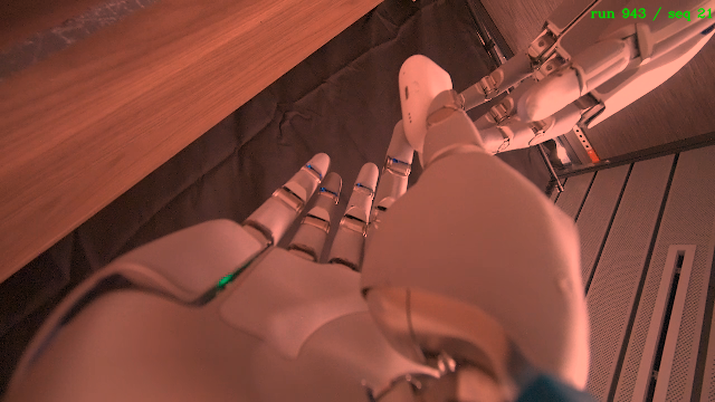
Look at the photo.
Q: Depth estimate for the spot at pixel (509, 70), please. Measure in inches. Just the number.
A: 9.0
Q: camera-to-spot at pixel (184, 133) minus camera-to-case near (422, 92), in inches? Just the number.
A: 10.7
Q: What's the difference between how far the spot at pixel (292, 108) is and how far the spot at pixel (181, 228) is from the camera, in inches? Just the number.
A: 4.1
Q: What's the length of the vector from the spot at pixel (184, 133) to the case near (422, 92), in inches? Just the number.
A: 16.4
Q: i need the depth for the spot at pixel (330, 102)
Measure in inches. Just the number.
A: 22.3
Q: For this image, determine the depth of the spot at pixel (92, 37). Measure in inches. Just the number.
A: 7.8
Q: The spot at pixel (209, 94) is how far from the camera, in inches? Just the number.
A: 14.5
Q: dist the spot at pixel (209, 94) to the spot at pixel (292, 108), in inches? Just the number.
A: 7.0
